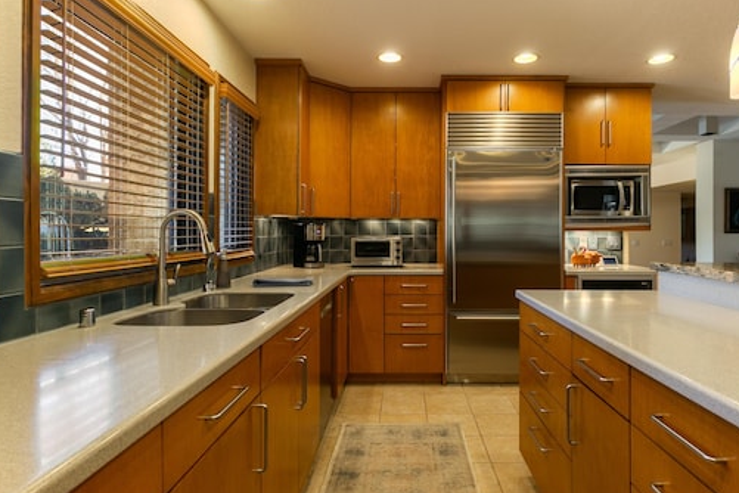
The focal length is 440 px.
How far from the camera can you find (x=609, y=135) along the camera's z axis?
3.42 metres

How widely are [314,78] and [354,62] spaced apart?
1.55ft

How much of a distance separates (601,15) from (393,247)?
212 cm

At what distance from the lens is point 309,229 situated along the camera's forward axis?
12.0 feet

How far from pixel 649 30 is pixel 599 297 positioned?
5.69ft

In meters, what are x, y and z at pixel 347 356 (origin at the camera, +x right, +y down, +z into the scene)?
(-0.16, 0.84, 3.41)

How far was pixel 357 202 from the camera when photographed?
3717 mm

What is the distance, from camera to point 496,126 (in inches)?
129

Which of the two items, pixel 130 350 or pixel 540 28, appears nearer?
pixel 130 350

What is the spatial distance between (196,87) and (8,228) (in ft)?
4.40

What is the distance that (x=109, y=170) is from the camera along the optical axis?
1.70m

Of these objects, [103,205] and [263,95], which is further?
[263,95]

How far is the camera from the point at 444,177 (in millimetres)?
3346

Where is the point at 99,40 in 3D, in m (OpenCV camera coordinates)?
(-0.93, -0.71, 1.59)

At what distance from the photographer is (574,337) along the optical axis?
1420 mm

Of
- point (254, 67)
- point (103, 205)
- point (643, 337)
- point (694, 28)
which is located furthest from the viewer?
point (254, 67)

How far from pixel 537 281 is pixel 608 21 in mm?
1787

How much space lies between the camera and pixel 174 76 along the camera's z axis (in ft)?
6.86

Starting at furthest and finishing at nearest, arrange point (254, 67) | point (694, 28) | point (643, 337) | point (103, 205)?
1. point (254, 67)
2. point (694, 28)
3. point (103, 205)
4. point (643, 337)

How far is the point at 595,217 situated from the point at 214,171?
2825 mm

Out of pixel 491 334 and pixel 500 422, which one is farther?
pixel 491 334

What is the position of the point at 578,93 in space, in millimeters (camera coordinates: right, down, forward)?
(1722, -1253, 3442)

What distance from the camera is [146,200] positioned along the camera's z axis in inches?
76.4
